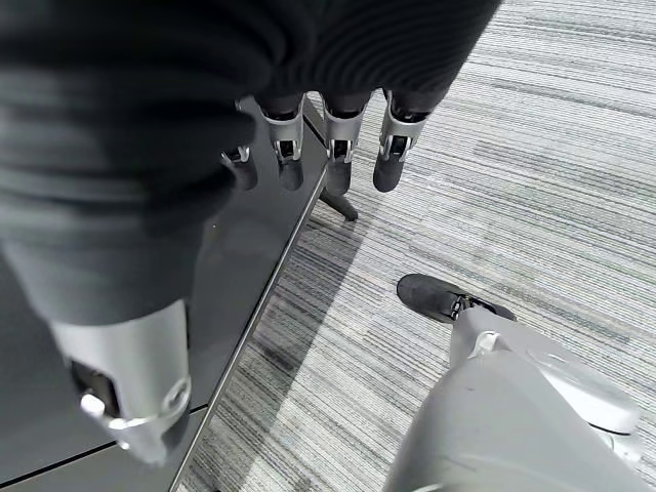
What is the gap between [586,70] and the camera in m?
0.525

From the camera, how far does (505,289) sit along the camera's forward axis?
0.520 m

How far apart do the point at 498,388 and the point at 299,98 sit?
15.1 cm

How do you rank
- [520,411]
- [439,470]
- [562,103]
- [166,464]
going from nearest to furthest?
1. [439,470]
2. [520,411]
3. [166,464]
4. [562,103]

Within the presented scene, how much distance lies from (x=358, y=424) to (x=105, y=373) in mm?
591

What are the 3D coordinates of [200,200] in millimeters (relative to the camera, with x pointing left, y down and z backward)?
(23, -13, -67)

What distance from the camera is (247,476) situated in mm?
652

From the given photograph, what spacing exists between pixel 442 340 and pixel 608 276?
25.2cm

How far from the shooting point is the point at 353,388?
59.2 cm

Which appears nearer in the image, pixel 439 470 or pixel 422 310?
pixel 439 470

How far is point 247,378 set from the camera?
0.688 m

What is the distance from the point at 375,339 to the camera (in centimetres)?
58.9

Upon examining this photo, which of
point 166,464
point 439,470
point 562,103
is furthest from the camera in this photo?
point 562,103

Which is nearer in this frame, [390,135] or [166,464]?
[390,135]

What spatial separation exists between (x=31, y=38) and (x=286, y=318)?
64.9 cm

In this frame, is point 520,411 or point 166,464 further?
point 166,464

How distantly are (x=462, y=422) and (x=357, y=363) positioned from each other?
1.629 feet

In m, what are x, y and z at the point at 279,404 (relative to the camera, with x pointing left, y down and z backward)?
(0.062, 0.285, -0.647)

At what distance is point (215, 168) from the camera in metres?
0.068

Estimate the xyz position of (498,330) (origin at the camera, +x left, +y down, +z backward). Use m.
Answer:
(-0.160, 0.059, -0.277)

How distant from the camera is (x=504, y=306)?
20.30 inches

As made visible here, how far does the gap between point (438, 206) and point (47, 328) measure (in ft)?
1.848

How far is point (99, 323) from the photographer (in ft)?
0.206
